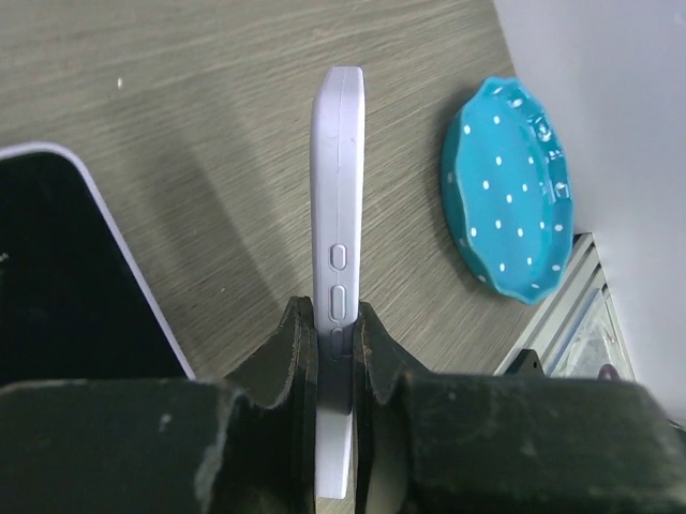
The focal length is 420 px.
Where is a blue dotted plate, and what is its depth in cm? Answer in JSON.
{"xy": [506, 192], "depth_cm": 37.1}
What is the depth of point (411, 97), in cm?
31.2
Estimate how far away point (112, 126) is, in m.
0.181
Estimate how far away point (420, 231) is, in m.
0.306
